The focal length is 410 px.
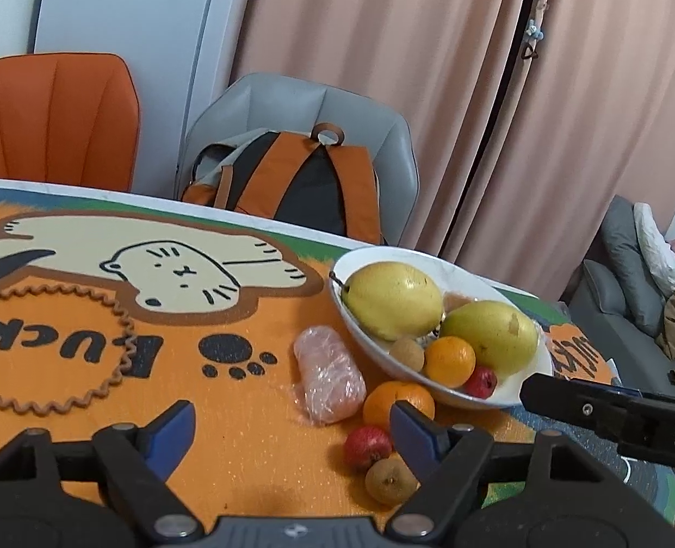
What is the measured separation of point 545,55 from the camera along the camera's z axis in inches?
50.89

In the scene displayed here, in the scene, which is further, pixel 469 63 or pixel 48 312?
pixel 469 63

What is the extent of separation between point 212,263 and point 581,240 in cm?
199.5

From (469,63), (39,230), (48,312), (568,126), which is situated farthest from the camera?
(568,126)

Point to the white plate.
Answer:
[511,395]

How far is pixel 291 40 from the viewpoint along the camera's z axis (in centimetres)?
126.9

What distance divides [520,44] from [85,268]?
165.7 cm

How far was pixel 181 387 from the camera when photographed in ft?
0.731

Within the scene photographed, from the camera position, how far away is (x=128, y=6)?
2.438 feet

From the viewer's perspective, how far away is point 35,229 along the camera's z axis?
31.5 cm

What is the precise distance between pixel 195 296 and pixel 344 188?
1.498 feet

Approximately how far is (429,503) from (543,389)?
129mm

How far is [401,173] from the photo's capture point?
779 millimetres

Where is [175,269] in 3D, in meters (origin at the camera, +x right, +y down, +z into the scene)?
(-0.138, -0.006, 0.328)

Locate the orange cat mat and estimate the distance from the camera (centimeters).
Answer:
(81,329), 23.3 centimeters

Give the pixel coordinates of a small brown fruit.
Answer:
(407, 353)

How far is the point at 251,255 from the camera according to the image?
0.388 meters

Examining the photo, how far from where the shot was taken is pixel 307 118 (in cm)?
81.8

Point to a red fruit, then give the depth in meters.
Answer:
[366,446], 0.203 meters

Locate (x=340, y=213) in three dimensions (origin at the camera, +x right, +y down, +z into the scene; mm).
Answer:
(6, -105, 696)

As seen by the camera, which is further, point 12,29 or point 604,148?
point 604,148
